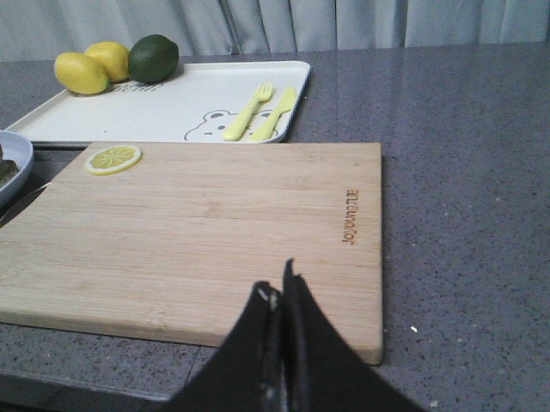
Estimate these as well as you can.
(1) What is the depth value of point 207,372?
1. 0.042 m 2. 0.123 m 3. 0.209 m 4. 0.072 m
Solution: 4
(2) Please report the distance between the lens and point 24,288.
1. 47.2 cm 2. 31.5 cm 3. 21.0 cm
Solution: 2
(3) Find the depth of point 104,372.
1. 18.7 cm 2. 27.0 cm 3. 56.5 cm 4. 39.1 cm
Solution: 2
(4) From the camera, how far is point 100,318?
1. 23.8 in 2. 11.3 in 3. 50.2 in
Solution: 2
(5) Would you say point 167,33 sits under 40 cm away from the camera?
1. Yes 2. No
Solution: 2
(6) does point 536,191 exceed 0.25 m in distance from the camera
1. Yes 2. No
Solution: 1
